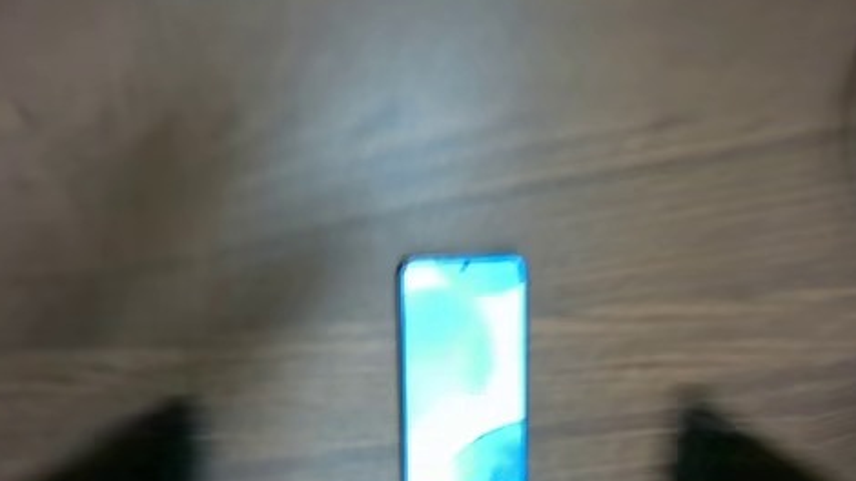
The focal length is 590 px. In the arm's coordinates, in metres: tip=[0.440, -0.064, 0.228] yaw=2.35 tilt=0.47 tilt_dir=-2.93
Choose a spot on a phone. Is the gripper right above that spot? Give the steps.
Phone: pixel (463, 292)
Spot straight below the gripper: (330, 250)
Offset right in the picture ≈ 0.074 m
Offset up in the picture ≈ -0.024 m
Picture right, in the arm's axes = (cos(yaw), sin(yaw)) = (cos(2.35), sin(2.35)) = (-0.703, 0.711)
Picture up, in the arm's axes = (-sin(yaw), cos(yaw)) = (-0.711, -0.703)
Move = offset right · picture right + offset up · picture up = 0.074 · (-0.703, 0.711) + (-0.024) · (-0.711, -0.703) = (-0.035, 0.069) m
Target = tip + move = (0.440, -0.064) + (-0.035, 0.069) = (0.405, 0.005) m
Length of the move = √((-0.035)² + 0.069²) = 0.077 m
Lined up (within 0.02 m)? 0.077 ≥ 0.02, so no
